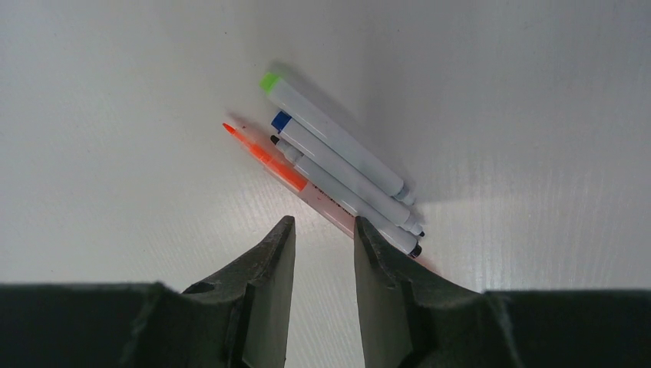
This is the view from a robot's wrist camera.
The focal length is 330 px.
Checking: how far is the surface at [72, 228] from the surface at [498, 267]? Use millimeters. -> 247
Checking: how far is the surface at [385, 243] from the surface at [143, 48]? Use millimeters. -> 129
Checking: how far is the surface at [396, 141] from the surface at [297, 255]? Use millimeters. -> 83
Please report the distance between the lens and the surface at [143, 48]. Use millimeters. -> 140
